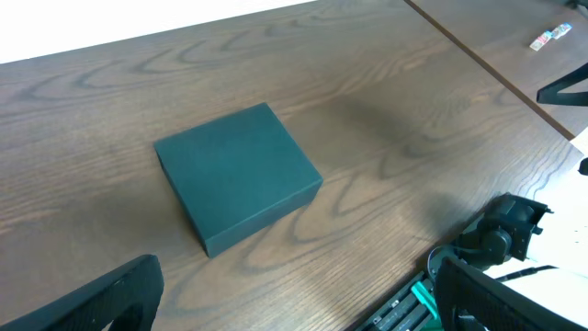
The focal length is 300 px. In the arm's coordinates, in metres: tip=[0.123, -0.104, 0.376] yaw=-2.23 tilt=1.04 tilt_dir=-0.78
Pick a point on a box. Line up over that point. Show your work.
Box: pixel (243, 177)
Where the gripper would land: below the image
Offset right in the image ≈ -0.018 m
Offset up in the image ≈ 0.205 m
Image right, in the arm's axes = (cos(yaw), sin(yaw)) = (cos(-2.23), sin(-2.23)) = (-0.612, -0.790)
Image up, in the arm's axes = (-sin(yaw), cos(yaw)) = (0.790, -0.612)
Move = offset right · image right + offset up · image up = -0.018 · (-0.612, -0.790) + 0.205 · (0.790, -0.612) = (0.173, -0.111) m
Goal = tip + move = (0.123, -0.104) + (0.173, -0.111) = (0.296, -0.215) m
Distance to move = √(0.173² + (-0.111)²) = 0.206 m
Already lined up (within 0.02 m)? 0.206 ≥ 0.02, so no
